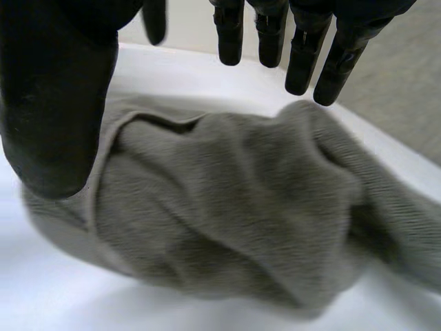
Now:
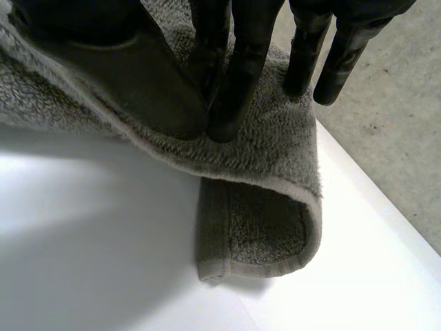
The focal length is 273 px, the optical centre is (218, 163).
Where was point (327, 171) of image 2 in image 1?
out of view
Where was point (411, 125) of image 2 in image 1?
out of view
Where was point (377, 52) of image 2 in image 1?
out of view
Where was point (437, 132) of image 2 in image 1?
out of view
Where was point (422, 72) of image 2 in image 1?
out of view
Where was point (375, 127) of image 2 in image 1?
out of view
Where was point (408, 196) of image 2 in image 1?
out of view
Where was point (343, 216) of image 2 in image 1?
out of view
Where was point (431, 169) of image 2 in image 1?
out of view
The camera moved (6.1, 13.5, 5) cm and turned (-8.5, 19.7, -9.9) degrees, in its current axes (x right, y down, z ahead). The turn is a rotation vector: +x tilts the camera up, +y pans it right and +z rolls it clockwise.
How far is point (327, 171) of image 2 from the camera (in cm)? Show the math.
Match in image 1: out of view, so can't triangulate
Depth by eye ≈ 43.6 cm
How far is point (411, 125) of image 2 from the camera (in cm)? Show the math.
Match in image 1: out of view, so can't triangulate
Depth by eye ≈ 54.4 cm
